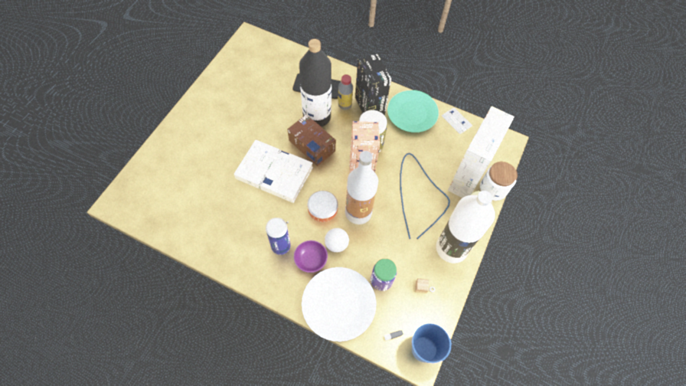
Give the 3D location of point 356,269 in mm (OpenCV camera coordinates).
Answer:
(36, 203, 1284)

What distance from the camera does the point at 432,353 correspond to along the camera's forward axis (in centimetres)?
118.8

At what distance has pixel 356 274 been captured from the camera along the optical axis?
4.118 ft

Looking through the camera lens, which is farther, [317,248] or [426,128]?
[426,128]

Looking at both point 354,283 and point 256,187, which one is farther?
point 256,187

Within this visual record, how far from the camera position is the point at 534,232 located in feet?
6.923

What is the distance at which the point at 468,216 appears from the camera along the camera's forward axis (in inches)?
42.57

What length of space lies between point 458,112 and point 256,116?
0.636m

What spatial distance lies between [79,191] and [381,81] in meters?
1.531

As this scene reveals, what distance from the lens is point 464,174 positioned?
1290mm

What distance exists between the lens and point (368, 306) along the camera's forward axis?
48.22 inches

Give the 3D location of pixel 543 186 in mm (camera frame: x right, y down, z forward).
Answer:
(924, -30, 2215)

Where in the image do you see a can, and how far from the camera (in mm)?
[322, 206], 1326 mm

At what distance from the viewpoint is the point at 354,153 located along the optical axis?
4.109 feet

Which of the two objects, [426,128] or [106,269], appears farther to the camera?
[106,269]

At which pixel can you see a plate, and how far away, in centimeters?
[338,304], 123.6 centimeters

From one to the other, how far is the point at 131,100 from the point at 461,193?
1.759 meters

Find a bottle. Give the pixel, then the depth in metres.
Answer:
[316,83], 1.301 metres

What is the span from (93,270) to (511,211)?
1800 millimetres

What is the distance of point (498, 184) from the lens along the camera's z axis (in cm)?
131.4
